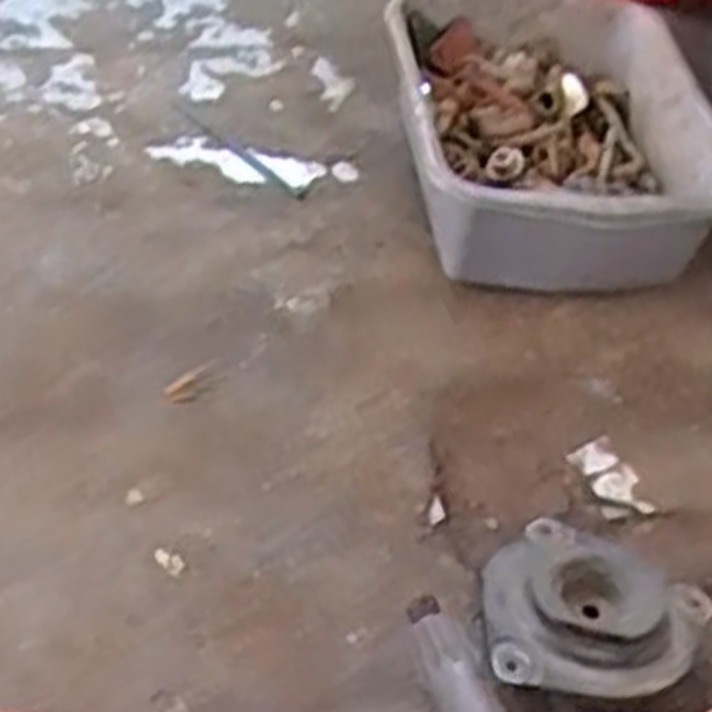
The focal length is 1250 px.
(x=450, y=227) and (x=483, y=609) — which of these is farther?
(x=450, y=227)

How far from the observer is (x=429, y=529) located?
85.6 cm

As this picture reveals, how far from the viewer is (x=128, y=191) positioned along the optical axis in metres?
1.042

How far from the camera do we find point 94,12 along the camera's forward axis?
1.202m

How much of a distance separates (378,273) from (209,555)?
0.303 m

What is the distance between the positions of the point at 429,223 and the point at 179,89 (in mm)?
271

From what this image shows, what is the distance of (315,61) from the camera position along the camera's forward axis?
1.184 metres

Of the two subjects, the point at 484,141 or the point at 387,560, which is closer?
the point at 387,560

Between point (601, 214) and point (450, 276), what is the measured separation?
0.134 m

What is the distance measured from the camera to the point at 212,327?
96.0cm

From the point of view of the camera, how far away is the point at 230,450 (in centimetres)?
87.4

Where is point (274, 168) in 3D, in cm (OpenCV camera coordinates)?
(-7.1, -16.3, 109.6)

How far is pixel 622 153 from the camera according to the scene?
41.93 inches

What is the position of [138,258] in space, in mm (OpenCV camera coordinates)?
(-173, -78, 992)

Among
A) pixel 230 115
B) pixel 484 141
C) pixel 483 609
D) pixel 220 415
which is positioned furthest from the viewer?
pixel 230 115

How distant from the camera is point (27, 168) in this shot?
3.463 ft

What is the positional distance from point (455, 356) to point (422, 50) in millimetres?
295

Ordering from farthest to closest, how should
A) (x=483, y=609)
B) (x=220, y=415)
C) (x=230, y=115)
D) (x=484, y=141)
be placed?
(x=230, y=115) > (x=484, y=141) > (x=220, y=415) > (x=483, y=609)

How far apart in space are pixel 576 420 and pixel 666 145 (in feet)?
0.867

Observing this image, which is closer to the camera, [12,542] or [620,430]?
[12,542]

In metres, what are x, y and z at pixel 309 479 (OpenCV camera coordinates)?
(-0.033, 0.086, 0.866)

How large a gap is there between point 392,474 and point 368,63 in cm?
46.6

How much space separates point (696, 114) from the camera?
40.34 inches
